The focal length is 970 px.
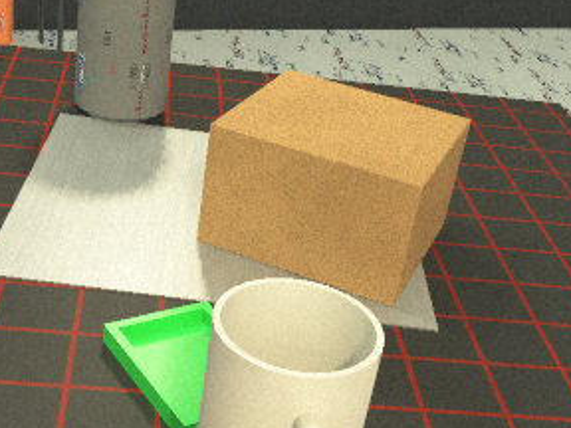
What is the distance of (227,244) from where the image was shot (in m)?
0.659

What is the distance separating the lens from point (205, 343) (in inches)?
22.02

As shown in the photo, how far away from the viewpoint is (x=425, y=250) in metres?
0.692

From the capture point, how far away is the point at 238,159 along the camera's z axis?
2.066ft

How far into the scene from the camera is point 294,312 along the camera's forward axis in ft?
1.397

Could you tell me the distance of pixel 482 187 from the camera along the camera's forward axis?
82.3cm

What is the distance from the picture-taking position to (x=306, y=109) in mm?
672

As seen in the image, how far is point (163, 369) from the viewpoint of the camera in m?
0.532

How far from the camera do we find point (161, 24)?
798 mm
